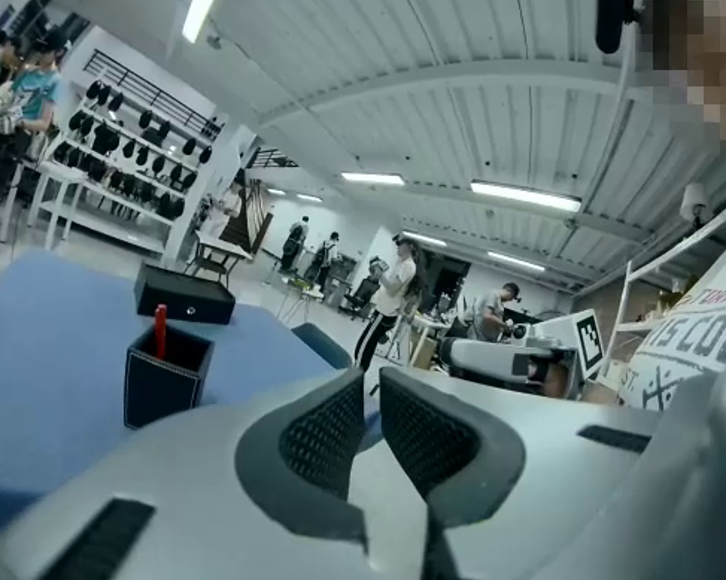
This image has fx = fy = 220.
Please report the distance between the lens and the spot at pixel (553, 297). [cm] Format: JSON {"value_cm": 416.2}
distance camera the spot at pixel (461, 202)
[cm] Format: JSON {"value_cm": 317.0}
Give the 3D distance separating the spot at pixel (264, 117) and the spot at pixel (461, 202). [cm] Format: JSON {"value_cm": 345.0}
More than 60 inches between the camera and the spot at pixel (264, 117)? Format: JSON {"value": true}
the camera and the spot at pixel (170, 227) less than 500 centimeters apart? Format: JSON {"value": true}
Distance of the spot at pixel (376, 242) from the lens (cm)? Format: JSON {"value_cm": 475.5}
